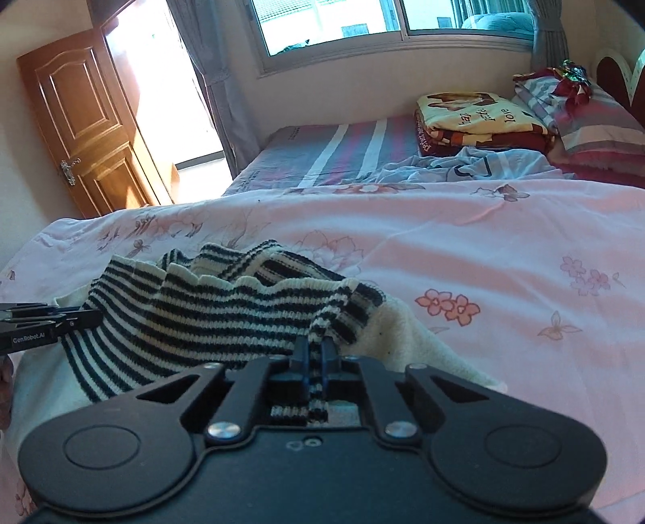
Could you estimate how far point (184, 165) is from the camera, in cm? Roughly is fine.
The camera is 247 centimeters from point (184, 165).
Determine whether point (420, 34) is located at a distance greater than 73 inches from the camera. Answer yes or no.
no
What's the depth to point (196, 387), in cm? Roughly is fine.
Roughly 7 centimeters from the viewpoint.
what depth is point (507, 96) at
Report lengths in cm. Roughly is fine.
Its depth is about 111 centimeters.
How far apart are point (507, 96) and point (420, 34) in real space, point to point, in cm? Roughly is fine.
approx 55 centimeters
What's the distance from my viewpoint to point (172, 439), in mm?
Estimated at 50 millimeters.
